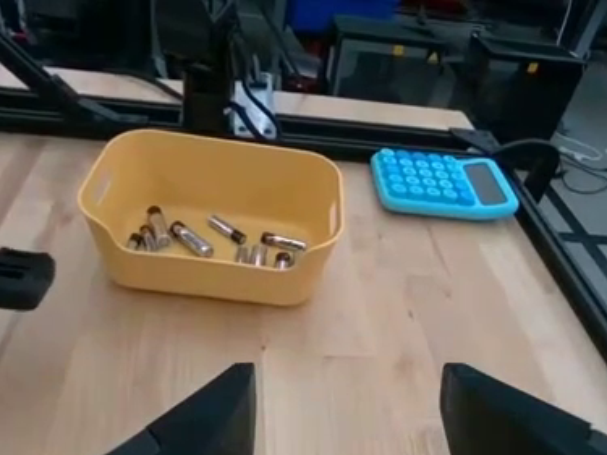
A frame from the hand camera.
**Work out how far the gripper fingertips are from the silver battery @ (195, 243). Report lengths in cm.**
39.8

**Say whether the yellow tray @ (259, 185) is left of the gripper. True or false?**
true

**Estimate how far from the lens the yellow tray is. Report lengths in cm.**
51.1

